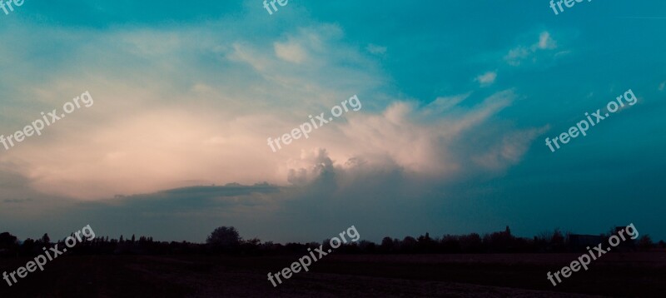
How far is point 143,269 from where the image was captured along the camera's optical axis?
203ft

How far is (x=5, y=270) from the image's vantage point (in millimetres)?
55281

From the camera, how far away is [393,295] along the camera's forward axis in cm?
3147

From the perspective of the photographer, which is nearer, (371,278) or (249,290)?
(249,290)

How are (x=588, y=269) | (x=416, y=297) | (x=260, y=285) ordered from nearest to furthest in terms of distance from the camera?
(x=416, y=297) → (x=260, y=285) → (x=588, y=269)

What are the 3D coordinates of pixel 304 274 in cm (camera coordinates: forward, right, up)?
(5100, -284, -1238)

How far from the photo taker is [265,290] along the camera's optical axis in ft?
117

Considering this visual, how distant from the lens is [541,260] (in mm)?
64875

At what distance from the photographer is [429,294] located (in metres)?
32.2

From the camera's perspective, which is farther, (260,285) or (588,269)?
(588,269)

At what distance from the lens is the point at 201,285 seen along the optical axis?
38.2 meters

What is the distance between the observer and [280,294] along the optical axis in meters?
32.5

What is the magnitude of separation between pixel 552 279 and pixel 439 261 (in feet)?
118

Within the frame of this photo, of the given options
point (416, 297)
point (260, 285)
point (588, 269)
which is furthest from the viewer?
point (588, 269)

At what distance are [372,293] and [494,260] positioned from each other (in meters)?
40.9

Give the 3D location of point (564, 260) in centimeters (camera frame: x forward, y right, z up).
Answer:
(6312, 2837, -1360)

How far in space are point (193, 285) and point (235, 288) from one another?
4.12m

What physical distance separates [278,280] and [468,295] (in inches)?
733

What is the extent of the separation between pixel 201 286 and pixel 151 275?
1474 cm

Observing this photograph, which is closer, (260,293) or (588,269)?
(260,293)

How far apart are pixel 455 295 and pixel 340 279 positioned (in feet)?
50.5

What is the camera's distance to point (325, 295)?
31.3 metres

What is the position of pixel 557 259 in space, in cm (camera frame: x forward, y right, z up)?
(6544, 2846, -1399)
